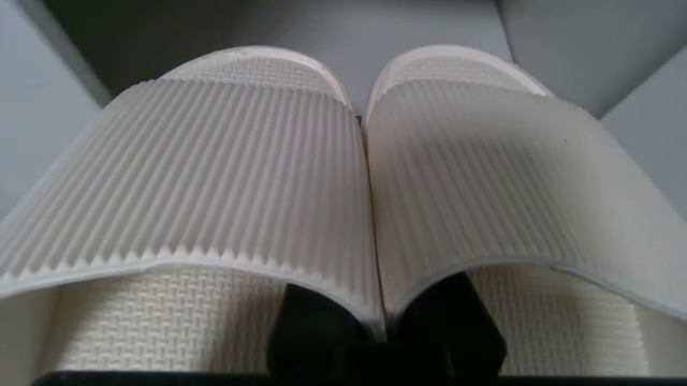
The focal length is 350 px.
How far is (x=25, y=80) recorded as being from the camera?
0.15m

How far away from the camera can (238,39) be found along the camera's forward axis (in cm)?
30.6

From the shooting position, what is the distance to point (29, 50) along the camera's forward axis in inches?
5.40

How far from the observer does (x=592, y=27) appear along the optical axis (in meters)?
0.18

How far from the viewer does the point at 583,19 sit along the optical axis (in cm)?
18.8

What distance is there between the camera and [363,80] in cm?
28.8

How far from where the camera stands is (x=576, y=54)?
0.19 m

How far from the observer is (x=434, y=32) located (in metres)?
0.30

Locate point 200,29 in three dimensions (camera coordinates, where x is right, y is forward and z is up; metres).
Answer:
(-0.126, 0.307, 0.144)

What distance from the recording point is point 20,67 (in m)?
0.14
